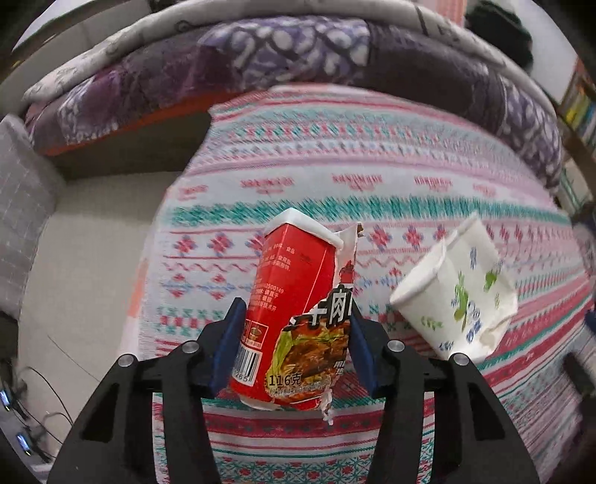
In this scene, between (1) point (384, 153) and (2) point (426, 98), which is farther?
(2) point (426, 98)

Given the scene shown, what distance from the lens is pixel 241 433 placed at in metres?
0.104

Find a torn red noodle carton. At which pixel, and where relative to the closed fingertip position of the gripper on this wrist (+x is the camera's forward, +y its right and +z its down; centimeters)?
[294, 317], offset (-3.7, 0.1, -0.5)

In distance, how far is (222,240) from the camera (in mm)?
160

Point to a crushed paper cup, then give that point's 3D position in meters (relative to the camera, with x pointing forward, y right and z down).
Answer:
(458,293), at (0.108, 0.098, 0.028)

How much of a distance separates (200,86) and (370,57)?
0.269 meters

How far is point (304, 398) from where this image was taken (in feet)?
0.303

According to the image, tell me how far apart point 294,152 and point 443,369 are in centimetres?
19.0

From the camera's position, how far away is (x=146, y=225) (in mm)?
495

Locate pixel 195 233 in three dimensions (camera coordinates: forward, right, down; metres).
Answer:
(0.163, -0.074, -0.011)

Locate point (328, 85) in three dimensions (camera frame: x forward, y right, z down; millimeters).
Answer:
(263, 49, -227)

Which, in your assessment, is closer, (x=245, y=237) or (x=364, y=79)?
(x=245, y=237)

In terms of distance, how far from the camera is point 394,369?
0.067 metres

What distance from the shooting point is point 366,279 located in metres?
0.146

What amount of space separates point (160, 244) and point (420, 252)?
20.0 centimetres

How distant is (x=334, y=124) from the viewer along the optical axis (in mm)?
209

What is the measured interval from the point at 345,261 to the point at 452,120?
0.305 m

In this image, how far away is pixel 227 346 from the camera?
3.23 inches

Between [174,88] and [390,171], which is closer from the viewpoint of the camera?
[390,171]

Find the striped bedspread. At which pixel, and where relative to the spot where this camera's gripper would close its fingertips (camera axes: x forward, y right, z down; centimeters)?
[335,156], offset (5.5, 3.7, -11.3)
